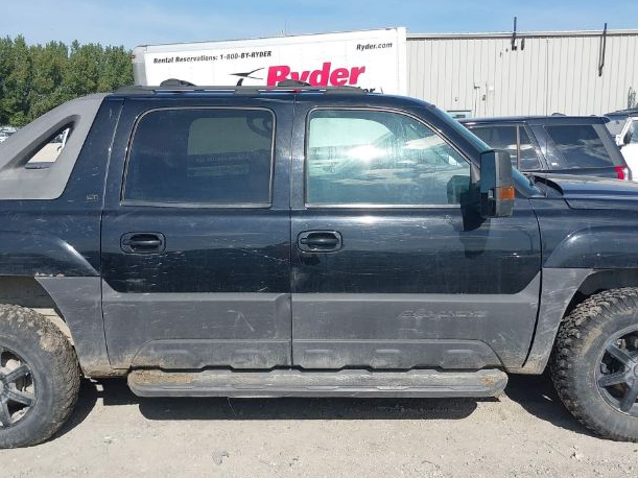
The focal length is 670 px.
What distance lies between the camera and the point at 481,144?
12.3 feet

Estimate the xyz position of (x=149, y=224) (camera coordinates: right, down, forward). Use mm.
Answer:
(-887, -74, 3458)

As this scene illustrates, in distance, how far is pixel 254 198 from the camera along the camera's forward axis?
11.7 ft

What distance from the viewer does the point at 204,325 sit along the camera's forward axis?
3.52m

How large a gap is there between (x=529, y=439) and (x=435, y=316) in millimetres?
961

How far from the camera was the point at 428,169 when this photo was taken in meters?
3.64

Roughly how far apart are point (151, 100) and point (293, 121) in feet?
2.65

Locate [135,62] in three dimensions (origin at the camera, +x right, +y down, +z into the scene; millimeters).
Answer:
(-3891, -3750, 13925)

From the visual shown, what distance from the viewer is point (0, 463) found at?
138 inches

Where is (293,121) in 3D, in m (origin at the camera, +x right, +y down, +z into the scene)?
(-0.14, -0.64, 3.62)

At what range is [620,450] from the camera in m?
3.72

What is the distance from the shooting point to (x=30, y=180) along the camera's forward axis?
3581 mm

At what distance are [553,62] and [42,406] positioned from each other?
76.6ft

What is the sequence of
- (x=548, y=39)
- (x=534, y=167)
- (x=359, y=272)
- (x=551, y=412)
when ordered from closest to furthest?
(x=359, y=272)
(x=551, y=412)
(x=534, y=167)
(x=548, y=39)

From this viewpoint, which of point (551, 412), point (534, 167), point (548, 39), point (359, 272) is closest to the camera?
point (359, 272)

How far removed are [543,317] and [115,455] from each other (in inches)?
95.0

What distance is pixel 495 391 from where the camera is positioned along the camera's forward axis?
360 cm

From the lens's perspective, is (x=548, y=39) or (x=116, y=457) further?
(x=548, y=39)

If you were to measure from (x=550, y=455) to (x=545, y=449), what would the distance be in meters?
0.07

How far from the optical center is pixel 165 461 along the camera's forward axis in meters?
3.53

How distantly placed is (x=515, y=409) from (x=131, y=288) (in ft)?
8.11

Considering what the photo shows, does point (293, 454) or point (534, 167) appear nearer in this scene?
point (293, 454)
